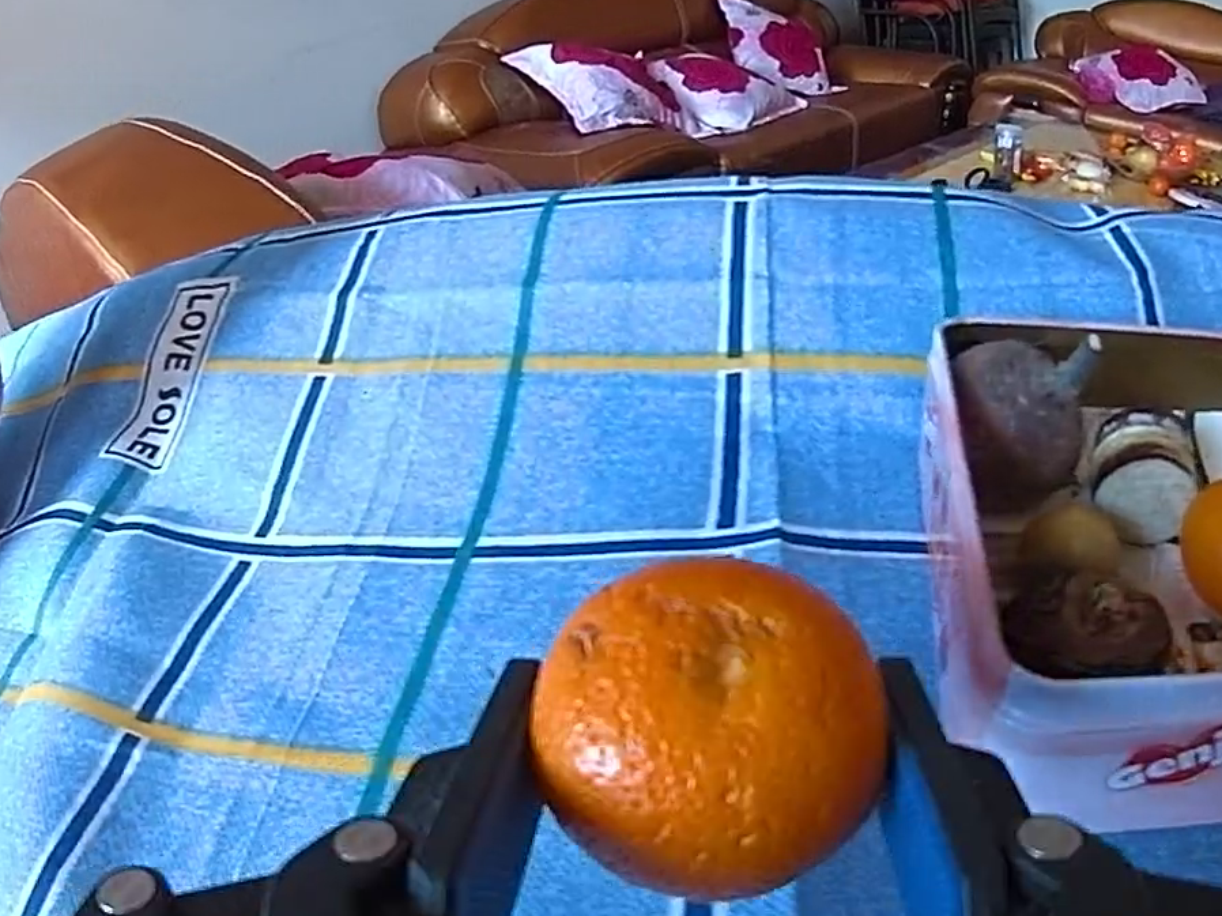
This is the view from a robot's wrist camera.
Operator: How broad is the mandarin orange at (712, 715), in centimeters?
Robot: 4.3 centimeters
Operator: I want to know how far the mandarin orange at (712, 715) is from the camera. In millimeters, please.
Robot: 90 millimeters
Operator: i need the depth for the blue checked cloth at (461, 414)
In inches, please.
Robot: 11.2 inches
